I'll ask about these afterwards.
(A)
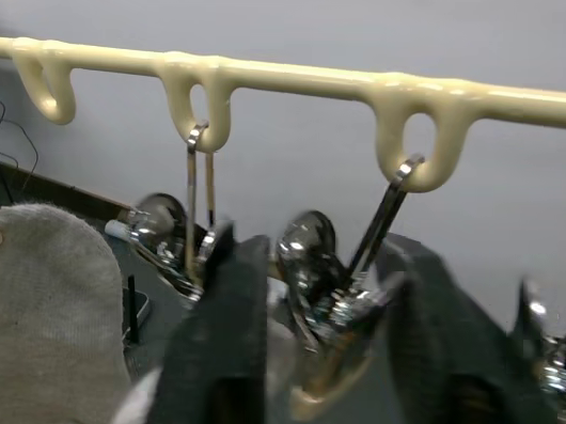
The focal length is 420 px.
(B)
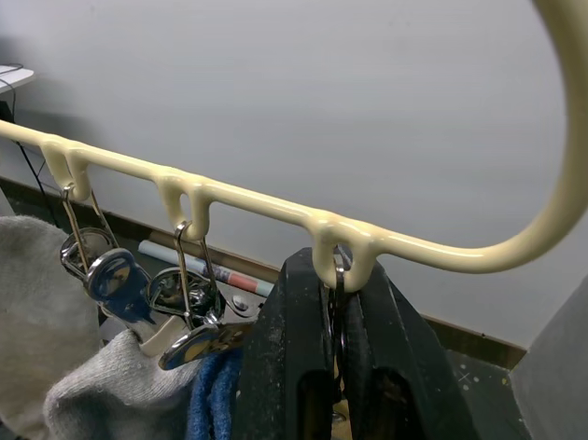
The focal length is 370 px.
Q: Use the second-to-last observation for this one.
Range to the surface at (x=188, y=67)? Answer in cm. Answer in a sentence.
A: From the lens, the surface at (x=188, y=67) is about 9.5 cm away.
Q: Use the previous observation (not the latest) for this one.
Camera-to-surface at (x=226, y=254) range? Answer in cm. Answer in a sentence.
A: The depth of the surface at (x=226, y=254) is 8.4 cm.
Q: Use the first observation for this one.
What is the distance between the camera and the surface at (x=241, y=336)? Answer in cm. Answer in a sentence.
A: The distance between the lens and the surface at (x=241, y=336) is 6.6 cm.
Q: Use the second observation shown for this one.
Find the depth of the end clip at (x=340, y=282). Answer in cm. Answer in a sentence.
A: The end clip at (x=340, y=282) has a depth from the camera of 7.5 cm.
